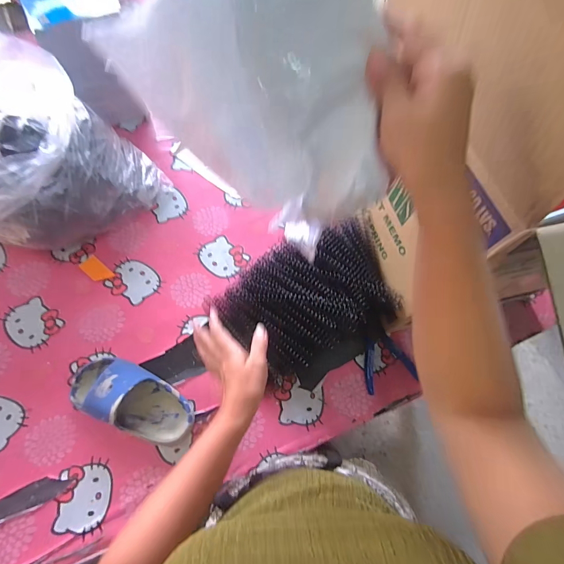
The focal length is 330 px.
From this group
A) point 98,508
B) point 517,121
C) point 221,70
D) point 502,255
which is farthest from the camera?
point 98,508

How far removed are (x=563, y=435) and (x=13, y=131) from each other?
1.944 meters

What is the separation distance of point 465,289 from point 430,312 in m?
0.032

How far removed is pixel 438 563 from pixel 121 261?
0.557m

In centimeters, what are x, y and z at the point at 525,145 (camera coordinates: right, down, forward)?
(17.5, -9.8, 25.0)

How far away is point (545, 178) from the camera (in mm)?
242

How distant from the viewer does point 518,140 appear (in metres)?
0.254

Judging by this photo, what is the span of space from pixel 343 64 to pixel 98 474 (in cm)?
53.7

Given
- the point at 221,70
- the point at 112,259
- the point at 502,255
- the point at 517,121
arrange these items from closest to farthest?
the point at 221,70, the point at 517,121, the point at 502,255, the point at 112,259

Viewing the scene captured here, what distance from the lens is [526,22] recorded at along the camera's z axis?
216 millimetres

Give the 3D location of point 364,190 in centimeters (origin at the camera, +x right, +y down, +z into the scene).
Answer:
(6.5, -7.2, 26.6)

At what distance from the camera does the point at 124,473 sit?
1.382 ft

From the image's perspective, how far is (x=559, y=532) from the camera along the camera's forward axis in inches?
7.42

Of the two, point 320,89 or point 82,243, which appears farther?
point 82,243

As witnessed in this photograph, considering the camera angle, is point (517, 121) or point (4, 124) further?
point (4, 124)

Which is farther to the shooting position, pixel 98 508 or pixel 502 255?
pixel 98 508

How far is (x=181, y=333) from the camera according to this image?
51.1cm

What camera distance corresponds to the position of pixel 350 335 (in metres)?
0.540

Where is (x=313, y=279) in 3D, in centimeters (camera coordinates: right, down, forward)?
(4.5, -0.3, 48.1)

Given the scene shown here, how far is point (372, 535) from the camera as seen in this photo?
0.218 metres

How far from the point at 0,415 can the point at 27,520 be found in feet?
0.473

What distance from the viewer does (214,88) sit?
0.225 meters

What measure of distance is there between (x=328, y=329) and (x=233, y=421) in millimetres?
179
